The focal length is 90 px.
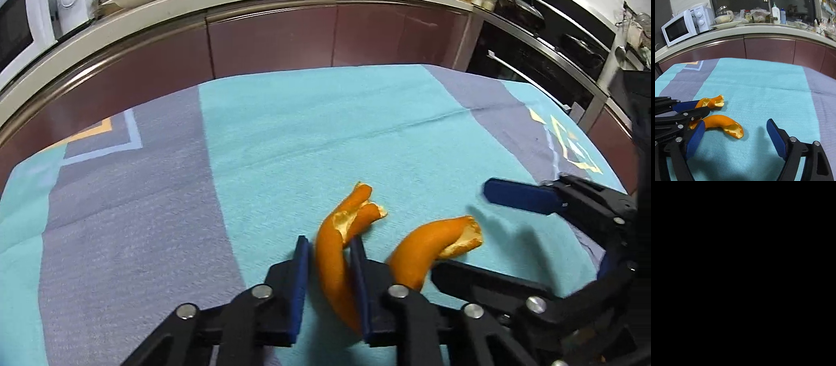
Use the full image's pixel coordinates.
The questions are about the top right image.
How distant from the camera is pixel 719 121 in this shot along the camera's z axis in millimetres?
119

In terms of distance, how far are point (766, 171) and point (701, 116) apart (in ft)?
0.422

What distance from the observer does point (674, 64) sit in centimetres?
38.3

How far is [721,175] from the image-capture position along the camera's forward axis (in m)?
0.080

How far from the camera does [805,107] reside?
0.476 ft

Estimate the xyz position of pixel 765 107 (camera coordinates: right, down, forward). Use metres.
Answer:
(0.035, 0.028, 0.156)

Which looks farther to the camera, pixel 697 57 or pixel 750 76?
pixel 697 57

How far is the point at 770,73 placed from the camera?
221 millimetres

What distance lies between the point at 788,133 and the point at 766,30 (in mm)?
540

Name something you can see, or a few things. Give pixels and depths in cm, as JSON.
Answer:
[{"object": "kitchen counter", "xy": [749, 31], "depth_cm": 46.0}, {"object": "white microwave", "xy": [681, 28], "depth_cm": 49.4}]

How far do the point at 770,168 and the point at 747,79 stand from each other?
180mm

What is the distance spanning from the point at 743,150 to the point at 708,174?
6.3cm

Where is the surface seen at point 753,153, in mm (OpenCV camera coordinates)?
(13, 83, 103)

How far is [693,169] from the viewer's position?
80mm

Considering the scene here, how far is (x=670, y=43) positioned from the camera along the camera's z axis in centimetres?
57.7

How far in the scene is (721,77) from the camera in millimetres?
228

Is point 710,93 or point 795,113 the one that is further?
point 710,93
